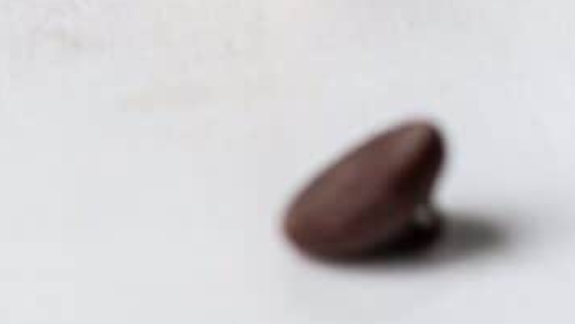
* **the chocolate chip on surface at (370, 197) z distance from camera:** 300 mm
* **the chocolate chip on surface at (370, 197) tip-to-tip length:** 15 mm
